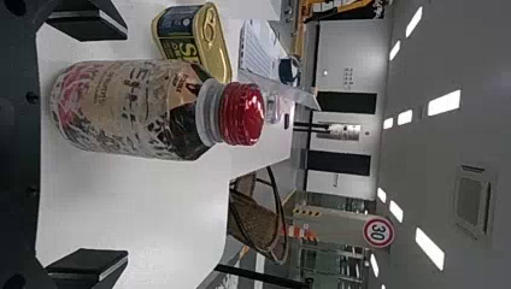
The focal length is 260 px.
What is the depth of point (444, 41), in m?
4.22
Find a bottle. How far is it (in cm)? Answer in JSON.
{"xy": [146, 108], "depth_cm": 14.3}
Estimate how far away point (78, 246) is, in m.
0.20
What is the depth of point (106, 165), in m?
0.21
